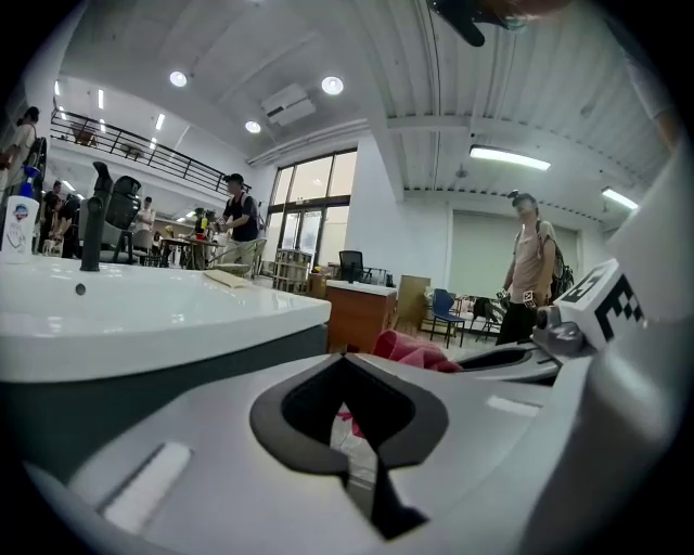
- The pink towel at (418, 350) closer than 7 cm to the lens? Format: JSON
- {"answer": false}
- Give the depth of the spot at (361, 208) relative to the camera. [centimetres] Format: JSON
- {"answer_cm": 376}
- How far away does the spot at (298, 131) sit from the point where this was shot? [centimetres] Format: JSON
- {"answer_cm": 454}
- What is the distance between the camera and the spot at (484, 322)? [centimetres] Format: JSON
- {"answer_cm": 258}
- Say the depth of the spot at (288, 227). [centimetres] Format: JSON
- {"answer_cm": 509}
